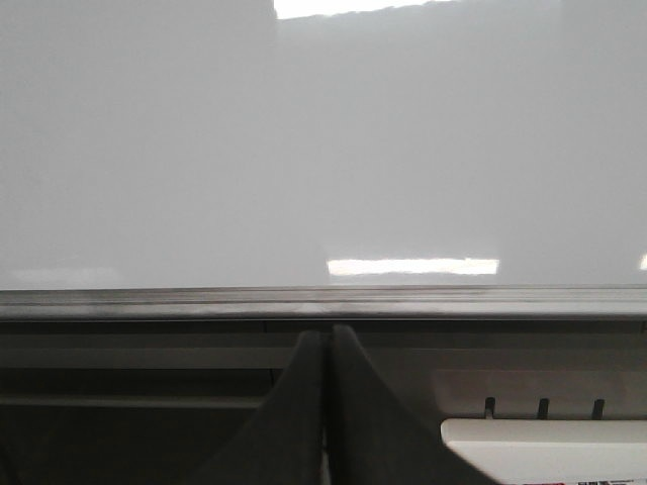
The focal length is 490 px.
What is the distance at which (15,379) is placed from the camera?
419 millimetres

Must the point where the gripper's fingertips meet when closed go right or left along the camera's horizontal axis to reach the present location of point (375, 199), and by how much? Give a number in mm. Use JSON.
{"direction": "right", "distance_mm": 30}

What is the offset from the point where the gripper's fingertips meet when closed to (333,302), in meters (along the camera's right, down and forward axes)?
(0.003, 0.014, 0.204)

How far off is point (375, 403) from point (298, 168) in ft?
0.85

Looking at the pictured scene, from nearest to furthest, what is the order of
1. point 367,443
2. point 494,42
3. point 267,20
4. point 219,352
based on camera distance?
point 367,443
point 494,42
point 267,20
point 219,352

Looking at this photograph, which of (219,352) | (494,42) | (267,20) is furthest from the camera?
(219,352)

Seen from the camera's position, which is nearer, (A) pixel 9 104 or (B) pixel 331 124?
(B) pixel 331 124

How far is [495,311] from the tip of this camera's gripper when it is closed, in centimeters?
21.7

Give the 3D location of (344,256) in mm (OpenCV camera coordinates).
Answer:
(11, 16, 324)

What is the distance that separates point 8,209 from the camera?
14.07 inches

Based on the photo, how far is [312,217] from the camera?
0.33 metres

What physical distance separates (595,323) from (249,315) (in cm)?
21.8

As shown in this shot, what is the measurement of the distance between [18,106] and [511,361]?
401 mm

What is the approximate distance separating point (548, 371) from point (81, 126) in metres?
0.38

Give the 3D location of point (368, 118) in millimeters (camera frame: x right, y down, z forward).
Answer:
(27, -74, 321)

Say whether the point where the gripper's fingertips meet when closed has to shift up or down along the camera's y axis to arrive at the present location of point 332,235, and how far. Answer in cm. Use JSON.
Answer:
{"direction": "up", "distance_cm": 2.9}

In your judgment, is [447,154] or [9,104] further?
[9,104]

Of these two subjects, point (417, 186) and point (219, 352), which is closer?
point (417, 186)

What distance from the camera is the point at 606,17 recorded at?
0.29 metres

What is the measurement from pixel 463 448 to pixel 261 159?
0.26 metres

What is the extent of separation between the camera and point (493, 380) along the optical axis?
0.38 m

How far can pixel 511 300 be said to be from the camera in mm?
308

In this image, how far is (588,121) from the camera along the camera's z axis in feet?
0.98

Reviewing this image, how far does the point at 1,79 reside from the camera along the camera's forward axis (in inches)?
14.40

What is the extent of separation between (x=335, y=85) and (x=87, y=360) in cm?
27.9

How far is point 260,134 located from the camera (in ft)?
1.10

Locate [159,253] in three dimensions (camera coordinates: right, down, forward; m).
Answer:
(-0.115, 0.014, 0.339)
